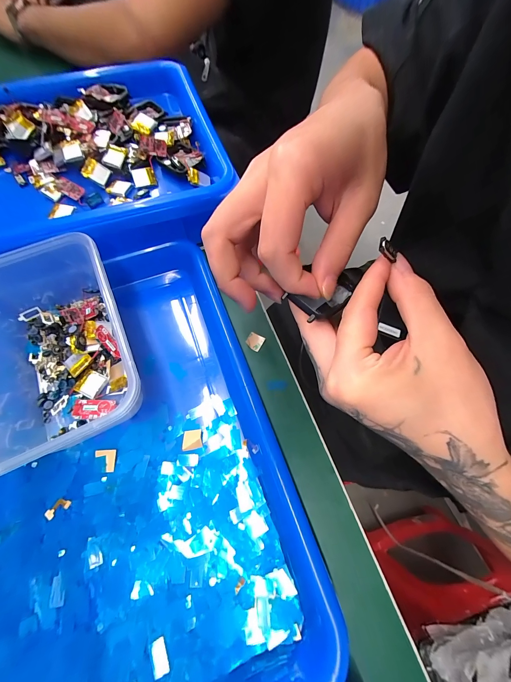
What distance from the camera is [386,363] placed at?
130mm

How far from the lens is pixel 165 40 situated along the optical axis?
0.448m

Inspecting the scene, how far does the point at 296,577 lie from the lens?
0.160 meters

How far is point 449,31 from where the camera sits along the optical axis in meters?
0.202

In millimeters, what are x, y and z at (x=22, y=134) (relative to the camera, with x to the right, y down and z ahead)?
(-227, -201, 254)

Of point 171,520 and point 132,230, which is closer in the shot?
point 171,520

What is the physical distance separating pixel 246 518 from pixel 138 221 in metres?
0.249

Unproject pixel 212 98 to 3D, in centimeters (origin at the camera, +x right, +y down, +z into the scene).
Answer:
(-10.0, -56.7, 61.1)

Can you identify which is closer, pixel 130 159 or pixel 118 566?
pixel 118 566

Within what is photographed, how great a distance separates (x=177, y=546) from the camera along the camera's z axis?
0.170 metres

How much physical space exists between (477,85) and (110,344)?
0.340 meters

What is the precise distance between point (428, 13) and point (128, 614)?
48.5 cm

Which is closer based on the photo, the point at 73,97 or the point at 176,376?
the point at 176,376

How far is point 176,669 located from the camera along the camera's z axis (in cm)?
14.7

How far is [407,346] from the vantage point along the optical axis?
139 millimetres

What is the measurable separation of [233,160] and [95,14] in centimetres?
37.0

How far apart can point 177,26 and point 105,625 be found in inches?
28.87

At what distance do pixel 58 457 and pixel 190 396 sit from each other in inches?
4.01

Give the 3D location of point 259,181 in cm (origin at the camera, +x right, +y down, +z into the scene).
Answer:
(0.2, -8.6, 14.1)

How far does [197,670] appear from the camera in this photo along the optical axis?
148 mm

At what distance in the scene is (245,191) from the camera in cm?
14.3

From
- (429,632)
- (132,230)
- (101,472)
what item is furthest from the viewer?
(429,632)

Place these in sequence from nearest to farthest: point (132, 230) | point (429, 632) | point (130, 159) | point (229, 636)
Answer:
1. point (229, 636)
2. point (132, 230)
3. point (130, 159)
4. point (429, 632)
